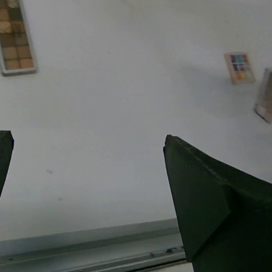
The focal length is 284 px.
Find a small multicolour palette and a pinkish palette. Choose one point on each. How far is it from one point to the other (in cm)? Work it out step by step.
Small multicolour palette: at (240, 67), depth ≈ 61.5 cm
Pinkish palette: at (268, 95), depth ≈ 62.9 cm
Gap across the image ≈ 9.5 cm
Depth gap = 62.9 − 61.5 = 1.4 cm
Total distance = √(gap across the image² + depth gap²) = √(9.5² + 1.4²) = 9.6 cm
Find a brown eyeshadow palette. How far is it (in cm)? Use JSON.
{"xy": [10, 34], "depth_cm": 41.7}
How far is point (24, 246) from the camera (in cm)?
36.2
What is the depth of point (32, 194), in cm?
38.0
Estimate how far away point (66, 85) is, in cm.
43.9
